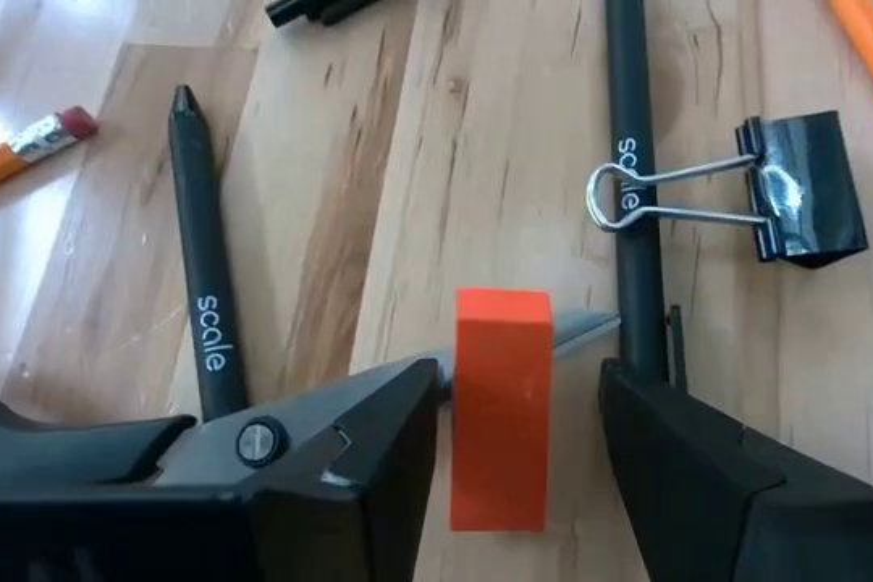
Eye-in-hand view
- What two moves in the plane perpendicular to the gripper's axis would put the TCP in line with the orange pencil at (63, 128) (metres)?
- 0.125 m left, then 0.050 m up
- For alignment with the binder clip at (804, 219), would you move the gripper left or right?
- Right
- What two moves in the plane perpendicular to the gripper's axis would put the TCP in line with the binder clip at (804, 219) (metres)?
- 0.059 m right, then 0.033 m up
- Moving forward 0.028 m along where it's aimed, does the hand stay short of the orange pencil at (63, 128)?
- Yep
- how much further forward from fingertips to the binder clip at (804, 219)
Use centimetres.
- 1.4 cm
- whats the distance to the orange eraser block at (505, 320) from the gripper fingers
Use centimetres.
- 2.0 cm
